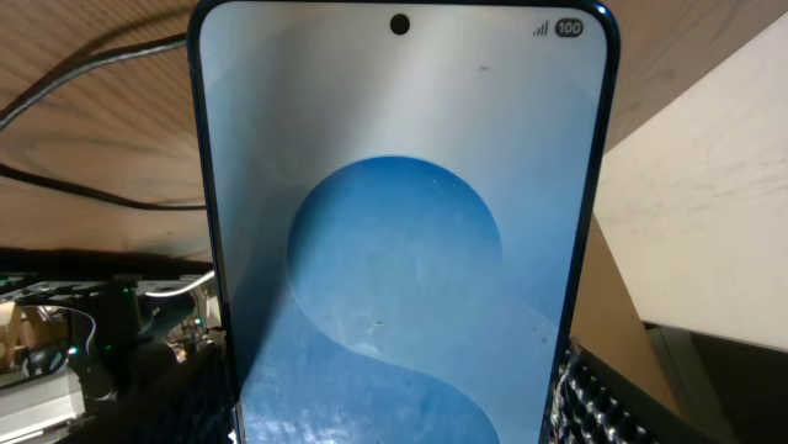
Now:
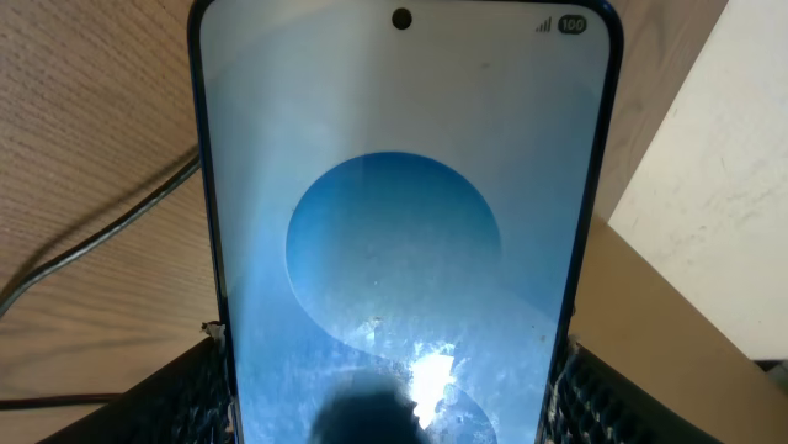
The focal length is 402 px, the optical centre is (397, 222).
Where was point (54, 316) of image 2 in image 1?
[94, 102]
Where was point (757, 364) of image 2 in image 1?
[644, 325]
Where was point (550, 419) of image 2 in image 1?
moved
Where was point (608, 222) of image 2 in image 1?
hidden
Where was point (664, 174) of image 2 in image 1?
[652, 147]
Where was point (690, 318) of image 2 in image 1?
[611, 276]
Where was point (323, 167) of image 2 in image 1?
moved
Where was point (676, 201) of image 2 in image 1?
[650, 175]
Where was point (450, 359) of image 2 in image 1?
moved
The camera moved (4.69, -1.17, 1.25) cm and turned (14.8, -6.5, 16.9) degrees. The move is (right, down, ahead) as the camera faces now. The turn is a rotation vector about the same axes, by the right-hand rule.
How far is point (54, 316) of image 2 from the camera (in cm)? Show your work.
Match in image 1: (94, 102)
Lens distortion: small
Without the rotation = (94, 102) rotated by (-14.8, 6.5, -16.9) degrees = (158, 290)
Shift in x = 158 − 54 = 104 px
Pixels from centre = 158 − 397 = -239 px
Depth = (focal length × move right − pixels from centre × move ahead) / shift = (402 × 4.69 − (-239) × 1.25) / 104 = (1885.38 − (-298.75)) / 104 = 2184.13 / 104 = 21.0 cm
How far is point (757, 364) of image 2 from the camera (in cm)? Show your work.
Match in image 1: (644, 325)
Lens distortion: small
Without the rotation = (644, 325) rotated by (-14.8, 6.5, -16.9) degrees = (777, 358)
Shift in x = 777 − 757 = 20 px
Pixels from centre = 777 − 397 = 380 px
Depth = (focal length × move right − pixels from centre × move ahead) / shift = (402 × 4.69 − 380 × 1.25) / 20 = (1885.38 − 475) / 20 = 1410.38 / 20 = 70.5 cm
